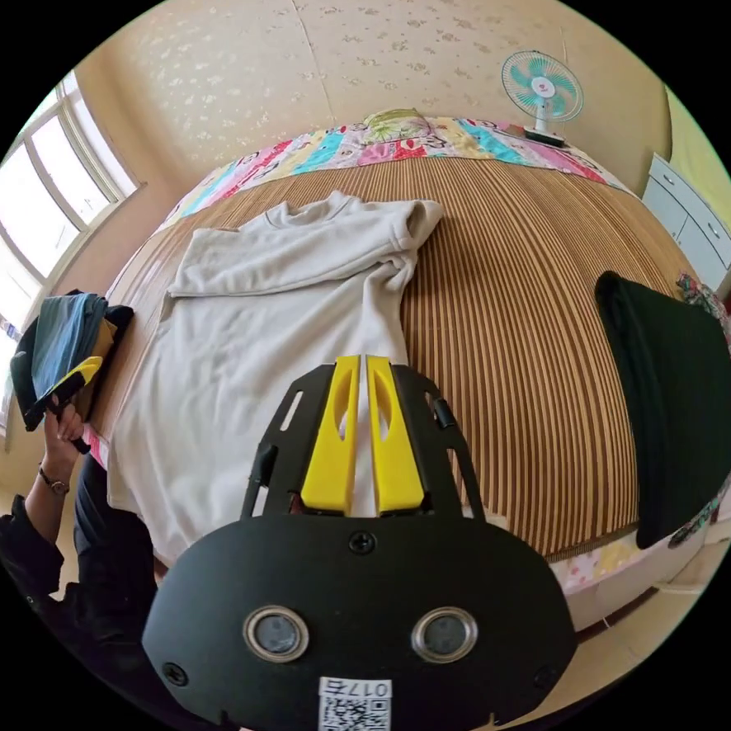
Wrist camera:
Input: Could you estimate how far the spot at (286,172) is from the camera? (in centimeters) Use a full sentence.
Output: In this image, the depth of the spot at (286,172) is roughly 59.9 centimeters.
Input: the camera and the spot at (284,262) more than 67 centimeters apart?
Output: no
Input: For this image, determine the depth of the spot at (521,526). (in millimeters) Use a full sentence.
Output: Relative to the camera, the spot at (521,526) sits at a depth of 141 millimeters.
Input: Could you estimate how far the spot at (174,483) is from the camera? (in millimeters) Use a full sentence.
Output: From the lens, the spot at (174,483) is about 198 millimeters away.
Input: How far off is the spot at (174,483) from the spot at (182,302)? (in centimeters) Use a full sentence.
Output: The straight-line distance between the spot at (182,302) and the spot at (174,483) is 30.9 centimeters.
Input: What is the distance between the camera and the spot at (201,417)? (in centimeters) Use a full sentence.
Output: The z-distance from the camera to the spot at (201,417) is 23.7 centimeters.
